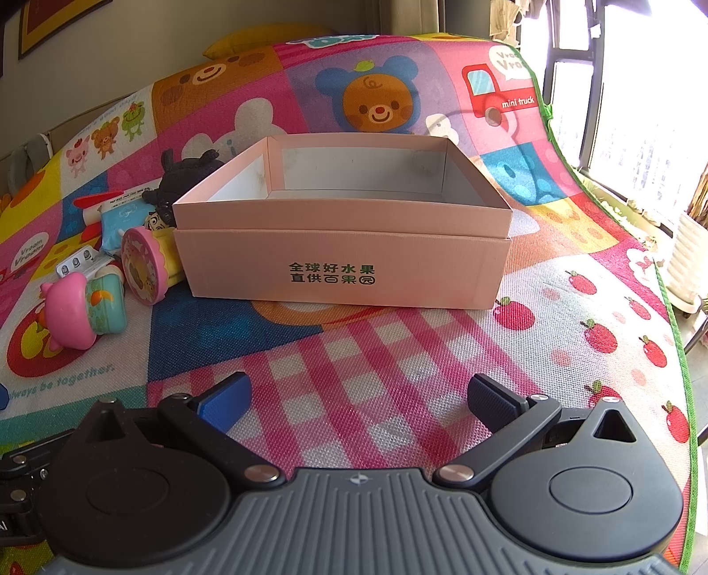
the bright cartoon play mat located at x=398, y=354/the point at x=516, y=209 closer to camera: The bright cartoon play mat located at x=398, y=354
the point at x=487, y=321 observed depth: 18.9 centimeters
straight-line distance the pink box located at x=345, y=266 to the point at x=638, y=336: 21.9 centimeters
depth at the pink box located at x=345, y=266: 18.3 centimeters
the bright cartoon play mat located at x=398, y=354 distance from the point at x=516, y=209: 26.0 centimeters
